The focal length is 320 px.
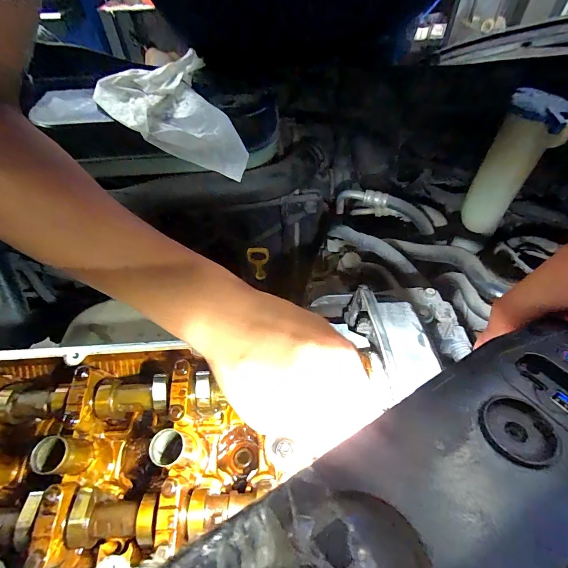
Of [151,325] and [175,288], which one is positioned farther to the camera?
[151,325]

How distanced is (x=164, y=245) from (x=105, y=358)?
17.8 centimetres

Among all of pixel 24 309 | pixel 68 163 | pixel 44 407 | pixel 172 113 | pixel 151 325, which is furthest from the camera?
pixel 24 309

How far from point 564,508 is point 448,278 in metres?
0.37

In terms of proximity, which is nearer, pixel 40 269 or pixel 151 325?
pixel 151 325

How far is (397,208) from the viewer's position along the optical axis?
0.48 meters

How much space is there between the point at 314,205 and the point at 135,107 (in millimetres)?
302

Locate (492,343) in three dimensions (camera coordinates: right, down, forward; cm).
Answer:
(8.9, 2.6, 13.8)

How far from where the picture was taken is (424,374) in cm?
23.2

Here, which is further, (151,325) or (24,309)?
(24,309)

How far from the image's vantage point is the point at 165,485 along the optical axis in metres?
0.24

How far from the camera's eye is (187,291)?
0.22 meters

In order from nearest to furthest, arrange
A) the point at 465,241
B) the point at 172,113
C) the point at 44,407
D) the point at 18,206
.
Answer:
the point at 18,206, the point at 44,407, the point at 172,113, the point at 465,241

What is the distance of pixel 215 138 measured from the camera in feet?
1.21

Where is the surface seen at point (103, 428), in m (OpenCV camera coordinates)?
(-0.173, 0.139, 0.300)

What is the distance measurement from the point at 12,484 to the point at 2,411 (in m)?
0.07

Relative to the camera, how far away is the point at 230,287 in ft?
0.74

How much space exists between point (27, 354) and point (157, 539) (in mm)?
229

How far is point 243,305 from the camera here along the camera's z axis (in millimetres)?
219

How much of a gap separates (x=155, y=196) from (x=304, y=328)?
331mm

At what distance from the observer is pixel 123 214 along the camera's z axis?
23.7cm

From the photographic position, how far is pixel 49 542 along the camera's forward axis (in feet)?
0.75

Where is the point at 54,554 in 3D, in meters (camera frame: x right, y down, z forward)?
(-0.170, 0.201, 0.229)
